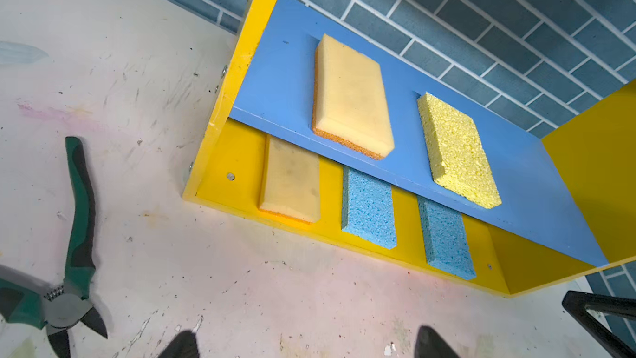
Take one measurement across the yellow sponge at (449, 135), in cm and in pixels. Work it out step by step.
True span ≈ 12.0 cm
Edge pixels: (436, 97), (471, 200)
Span in pixels = sqrt((471 - 436)^2 + (200 - 97)^2) = 109 px
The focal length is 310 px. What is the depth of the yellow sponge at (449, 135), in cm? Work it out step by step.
Depth = focal length * true span / span in pixels = 310 * 12.0 / 109 = 34.1 cm
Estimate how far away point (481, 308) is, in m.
0.455
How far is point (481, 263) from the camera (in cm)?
49.1
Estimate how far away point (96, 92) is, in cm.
35.0
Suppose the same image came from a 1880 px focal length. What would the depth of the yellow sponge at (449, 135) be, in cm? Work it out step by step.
Depth = focal length * true span / span in pixels = 1880 * 12.0 / 109 = 207.0 cm
